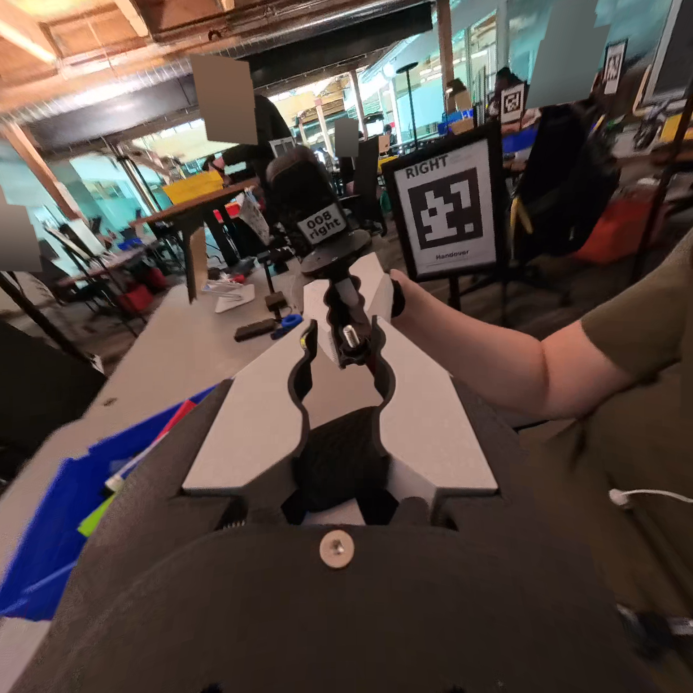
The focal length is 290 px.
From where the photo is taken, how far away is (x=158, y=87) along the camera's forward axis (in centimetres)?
455.6

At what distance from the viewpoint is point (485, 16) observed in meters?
4.796

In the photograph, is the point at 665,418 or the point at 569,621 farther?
the point at 665,418

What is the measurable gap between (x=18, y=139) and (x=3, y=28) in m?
1.839

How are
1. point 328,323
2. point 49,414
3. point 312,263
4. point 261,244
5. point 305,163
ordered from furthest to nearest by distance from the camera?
point 261,244 > point 49,414 > point 312,263 > point 305,163 > point 328,323

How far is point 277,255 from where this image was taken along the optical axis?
5.038 feet

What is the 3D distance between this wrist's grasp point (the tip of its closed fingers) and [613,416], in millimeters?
318

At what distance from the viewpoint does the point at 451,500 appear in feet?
0.202

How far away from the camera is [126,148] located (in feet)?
15.674

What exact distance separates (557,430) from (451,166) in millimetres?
557

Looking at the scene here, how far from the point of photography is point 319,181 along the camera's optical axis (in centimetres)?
24.2

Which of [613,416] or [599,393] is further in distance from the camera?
[599,393]

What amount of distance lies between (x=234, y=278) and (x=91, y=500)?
1.196 m

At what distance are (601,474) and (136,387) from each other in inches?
40.71

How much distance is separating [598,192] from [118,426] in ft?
6.064

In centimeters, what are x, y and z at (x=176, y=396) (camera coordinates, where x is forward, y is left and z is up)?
(74.6, 43.6, -12.7)

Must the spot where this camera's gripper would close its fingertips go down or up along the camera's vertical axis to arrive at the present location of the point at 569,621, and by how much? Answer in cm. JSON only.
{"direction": "down", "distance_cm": 5.6}

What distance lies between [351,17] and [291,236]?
196.62 inches

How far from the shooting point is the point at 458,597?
0.146 ft

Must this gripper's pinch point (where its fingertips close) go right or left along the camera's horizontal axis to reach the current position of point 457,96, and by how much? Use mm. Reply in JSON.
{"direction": "right", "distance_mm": 1586}

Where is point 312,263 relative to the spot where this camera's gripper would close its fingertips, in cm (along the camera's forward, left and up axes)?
(11.9, 3.2, 6.3)

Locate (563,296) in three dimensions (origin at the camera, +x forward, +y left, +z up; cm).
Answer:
(175.5, -131.2, 29.9)

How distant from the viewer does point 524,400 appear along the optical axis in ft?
1.197

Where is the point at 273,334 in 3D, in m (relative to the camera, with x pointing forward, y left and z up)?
(0.873, 0.220, 0.036)

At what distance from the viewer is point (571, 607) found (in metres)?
0.047

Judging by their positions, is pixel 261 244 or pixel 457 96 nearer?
pixel 261 244

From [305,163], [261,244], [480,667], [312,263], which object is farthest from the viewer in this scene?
[261,244]
